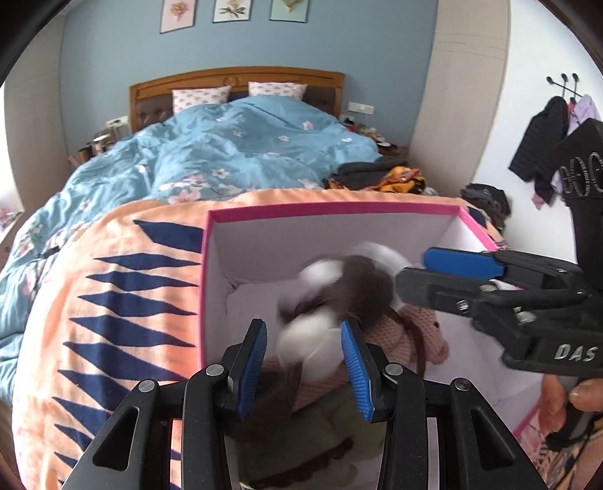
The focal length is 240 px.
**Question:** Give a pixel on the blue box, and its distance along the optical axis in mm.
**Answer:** I'd need a view that shows the blue box, and this one doesn't.

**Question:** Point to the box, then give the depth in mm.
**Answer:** x=334, y=209, 215 millimeters

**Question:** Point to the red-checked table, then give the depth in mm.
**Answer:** I can't spot any red-checked table.

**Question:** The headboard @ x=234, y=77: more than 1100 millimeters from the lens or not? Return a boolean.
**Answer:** True

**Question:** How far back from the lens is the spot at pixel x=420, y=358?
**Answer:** 163 millimeters

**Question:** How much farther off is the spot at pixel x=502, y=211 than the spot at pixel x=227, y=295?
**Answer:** 857 millimeters

